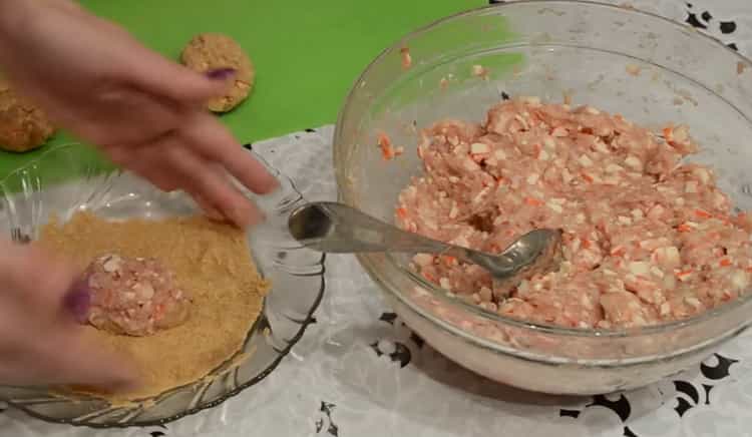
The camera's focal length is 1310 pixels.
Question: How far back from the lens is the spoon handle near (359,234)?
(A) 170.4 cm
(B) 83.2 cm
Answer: B

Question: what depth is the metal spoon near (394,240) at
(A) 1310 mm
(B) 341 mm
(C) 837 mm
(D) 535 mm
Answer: C

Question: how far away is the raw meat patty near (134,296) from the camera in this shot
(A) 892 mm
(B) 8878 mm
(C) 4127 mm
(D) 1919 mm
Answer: A

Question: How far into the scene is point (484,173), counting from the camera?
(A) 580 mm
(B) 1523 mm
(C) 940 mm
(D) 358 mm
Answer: C

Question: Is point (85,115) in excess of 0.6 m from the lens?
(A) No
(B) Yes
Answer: B

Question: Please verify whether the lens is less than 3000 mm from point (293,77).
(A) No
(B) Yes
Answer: B

